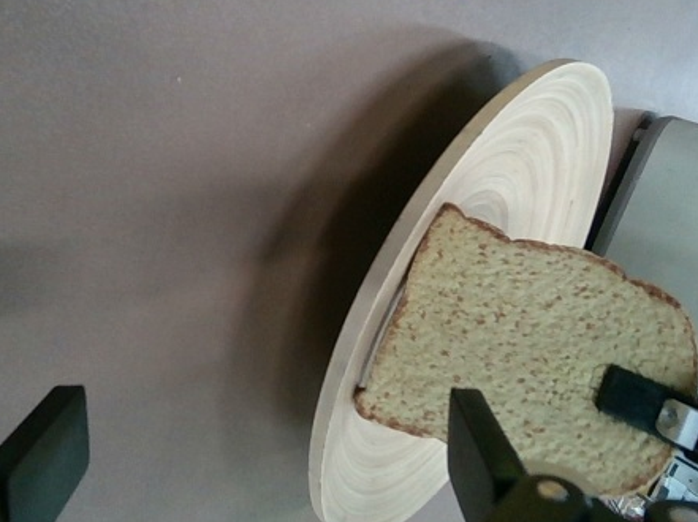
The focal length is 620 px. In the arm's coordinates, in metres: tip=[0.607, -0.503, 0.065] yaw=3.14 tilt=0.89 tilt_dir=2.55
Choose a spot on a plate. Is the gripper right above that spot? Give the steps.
Plate: at (540, 146)
Where the gripper would land: (121, 302)
Gap right in the image ≈ 0.265 m
Gap up in the image ≈ -0.032 m (as if seen from straight overhead; perspective puts the point's pixel above the landing spot)
Image right, in the arm's axes = (cos(yaw), sin(yaw)) = (cos(3.14), sin(3.14)) = (-1.000, 0.002)
Image up, in the arm's axes = (-sin(yaw), cos(yaw)) = (-0.002, -1.000)
Move = gap right × image right + gap up × image up = 0.265 × (-1.000, 0.002) + (-0.032) × (-0.002, -1.000) = (-0.265, 0.033) m
New position = tip + move = (0.607, -0.503) + (-0.265, 0.033) = (0.342, -0.470) m
Distance to move = √((-0.265)² + 0.033²) = 0.267 m
Lined up (within 0.02 m)? 0.267 ≥ 0.02, so no
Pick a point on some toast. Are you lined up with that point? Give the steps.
Toast: at (523, 337)
Where the gripper would land: (121, 302)
Gap right in the image ≈ 0.143 m
Gap up in the image ≈ -0.064 m
Image right, in the arm's axes = (cos(yaw), sin(yaw)) = (cos(3.14), sin(3.14)) = (-1.000, 0.002)
Image up, in the arm's axes = (-sin(yaw), cos(yaw)) = (-0.002, -1.000)
Move = gap right × image right + gap up × image up = 0.143 × (-1.000, 0.002) + (-0.064) × (-0.002, -1.000) = (-0.143, 0.064) m
New position = tip + move = (0.607, -0.503) + (-0.143, 0.064) = (0.464, -0.439) m
Distance to move = √((-0.143)² + 0.064²) = 0.157 m
Lined up (within 0.02 m)? 0.157 ≥ 0.02, so no
